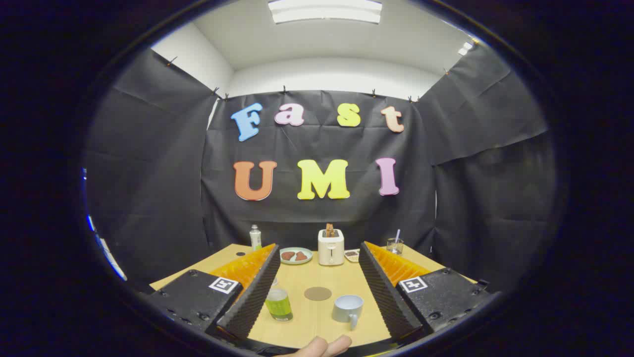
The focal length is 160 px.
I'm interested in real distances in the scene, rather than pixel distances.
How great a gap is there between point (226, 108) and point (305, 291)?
1553 mm

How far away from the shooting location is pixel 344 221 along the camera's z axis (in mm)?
1002

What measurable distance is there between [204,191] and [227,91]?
46.11 inches

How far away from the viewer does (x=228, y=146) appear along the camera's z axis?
103.0 centimetres

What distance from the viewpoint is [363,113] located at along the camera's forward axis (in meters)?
1.157

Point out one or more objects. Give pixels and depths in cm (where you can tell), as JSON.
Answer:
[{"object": "glass", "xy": [395, 245]}, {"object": "small dish", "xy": [352, 255], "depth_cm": 76.5}, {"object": "wooden table", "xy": [317, 325]}, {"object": "pale mug", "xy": [347, 309]}, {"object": "small white bottle", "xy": [255, 237], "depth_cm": 73.5}, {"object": "white toaster", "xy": [331, 247], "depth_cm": 67.5}]

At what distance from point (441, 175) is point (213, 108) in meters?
1.990

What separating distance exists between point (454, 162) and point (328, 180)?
0.930 meters

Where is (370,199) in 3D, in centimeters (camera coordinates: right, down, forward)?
(32.7, 13.7, 103.6)

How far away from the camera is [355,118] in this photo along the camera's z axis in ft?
3.760

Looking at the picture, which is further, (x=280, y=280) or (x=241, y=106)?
(x=241, y=106)

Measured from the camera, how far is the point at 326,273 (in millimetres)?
595

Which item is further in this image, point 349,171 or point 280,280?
point 349,171

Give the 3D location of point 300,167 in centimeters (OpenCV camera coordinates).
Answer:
(-13.8, -11.1, 106.3)

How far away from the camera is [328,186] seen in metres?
1.047

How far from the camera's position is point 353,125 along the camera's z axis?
1130mm

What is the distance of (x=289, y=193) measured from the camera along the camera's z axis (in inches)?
40.03
